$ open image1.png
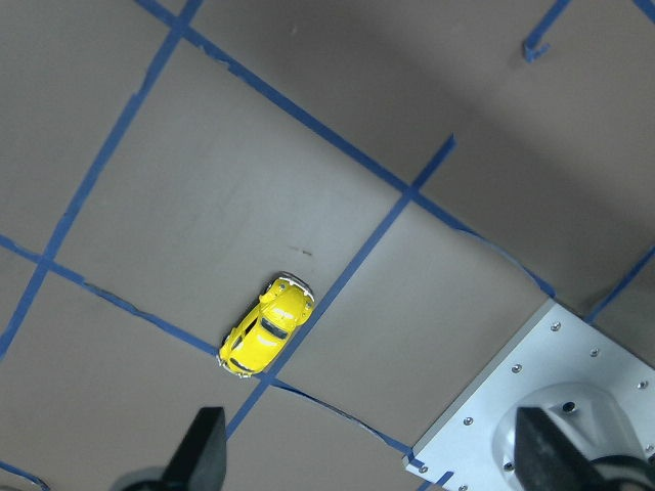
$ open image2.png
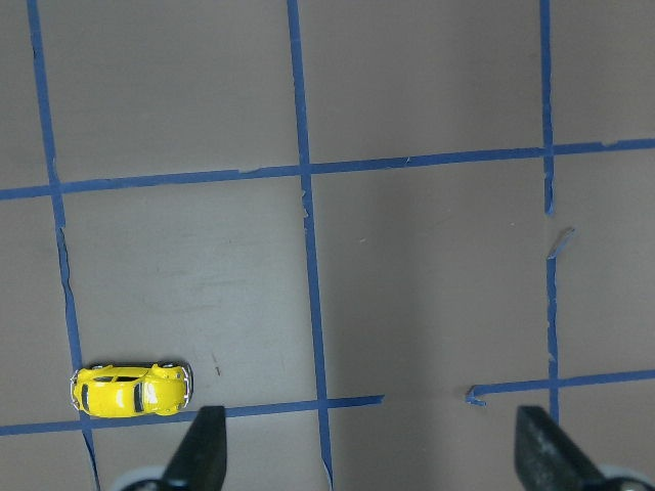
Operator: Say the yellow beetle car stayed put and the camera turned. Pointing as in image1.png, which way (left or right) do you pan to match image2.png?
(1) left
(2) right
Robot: 2
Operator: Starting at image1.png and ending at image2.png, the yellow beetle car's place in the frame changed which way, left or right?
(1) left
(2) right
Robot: 1
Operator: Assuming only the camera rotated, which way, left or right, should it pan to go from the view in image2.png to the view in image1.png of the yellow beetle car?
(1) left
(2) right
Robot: 1
